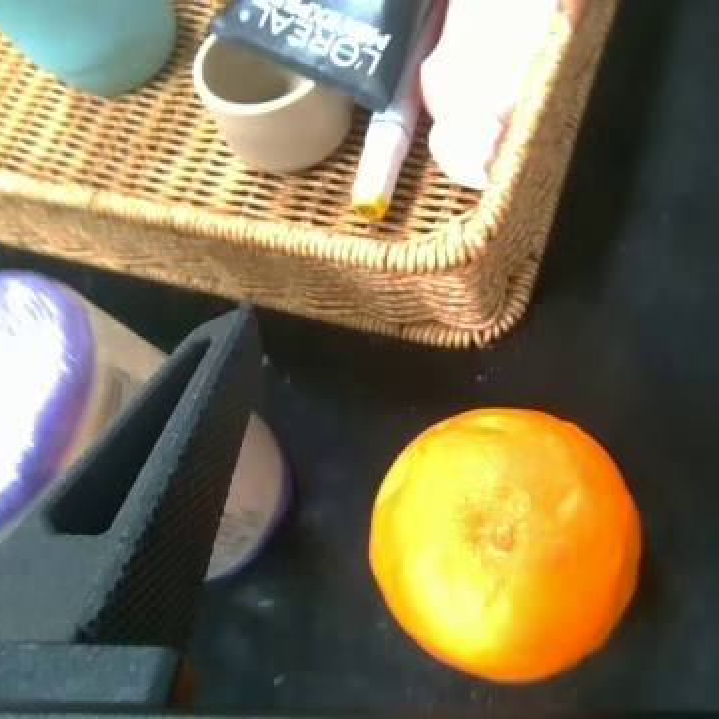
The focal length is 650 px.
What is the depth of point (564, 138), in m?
0.250
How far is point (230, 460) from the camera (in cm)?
10.8
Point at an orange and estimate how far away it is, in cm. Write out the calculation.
Pixel: (506, 540)
Edge pixels: (491, 682), (519, 409)
Size in pixels = √((519 − 491)² + (682 − 409)²) = 274 px
Physical size ≈ 6.6 cm
Distance from the camera = focal length × physical size ÷ size in pixels = 650 × 6.6 ÷ 274 = 15.7 cm
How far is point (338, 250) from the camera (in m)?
0.187
